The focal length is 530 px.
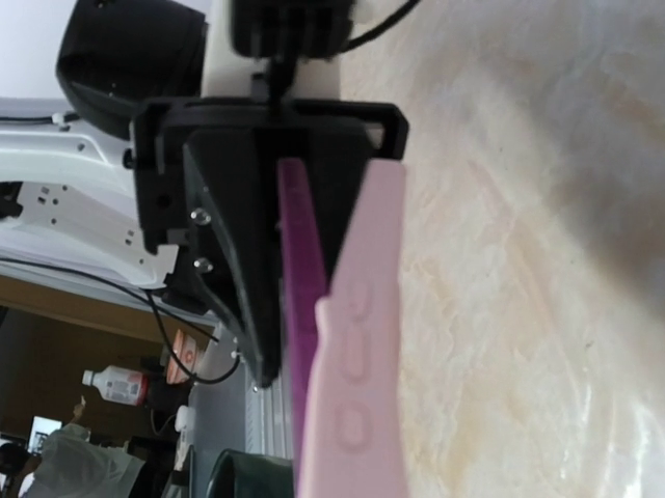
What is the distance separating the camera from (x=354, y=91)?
554 millimetres

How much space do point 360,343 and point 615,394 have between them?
139 mm

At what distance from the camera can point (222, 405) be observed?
0.75 meters

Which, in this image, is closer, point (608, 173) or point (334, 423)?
point (334, 423)

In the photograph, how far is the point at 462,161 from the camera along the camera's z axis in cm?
31.0

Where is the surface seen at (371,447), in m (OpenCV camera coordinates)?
(0.005, 0.024, 0.061)

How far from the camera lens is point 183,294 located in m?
0.60

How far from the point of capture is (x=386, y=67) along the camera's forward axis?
479mm

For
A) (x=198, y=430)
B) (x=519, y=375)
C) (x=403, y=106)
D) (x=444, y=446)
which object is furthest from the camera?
(x=198, y=430)

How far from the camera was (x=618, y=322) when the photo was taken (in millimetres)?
177

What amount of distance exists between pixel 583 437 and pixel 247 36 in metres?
0.18

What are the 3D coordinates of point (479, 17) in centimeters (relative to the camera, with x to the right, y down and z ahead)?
(10.2, -15.6, 33.2)

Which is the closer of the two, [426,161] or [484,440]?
[484,440]

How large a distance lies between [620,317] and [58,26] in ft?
2.36

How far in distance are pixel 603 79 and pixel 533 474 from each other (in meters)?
0.17

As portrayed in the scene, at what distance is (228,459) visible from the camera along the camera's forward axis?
317 mm

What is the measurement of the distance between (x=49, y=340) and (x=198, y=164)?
19.369ft

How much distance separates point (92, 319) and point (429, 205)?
1712mm

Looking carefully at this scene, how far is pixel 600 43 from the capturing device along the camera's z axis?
0.22 m

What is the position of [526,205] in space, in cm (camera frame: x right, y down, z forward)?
(9.5, -2.1, 24.4)

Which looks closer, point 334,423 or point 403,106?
point 334,423

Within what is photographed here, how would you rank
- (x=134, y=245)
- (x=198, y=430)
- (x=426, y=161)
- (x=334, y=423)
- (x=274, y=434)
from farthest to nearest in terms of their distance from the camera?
(x=198, y=430), (x=134, y=245), (x=274, y=434), (x=426, y=161), (x=334, y=423)

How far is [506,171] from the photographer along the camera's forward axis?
0.27 metres
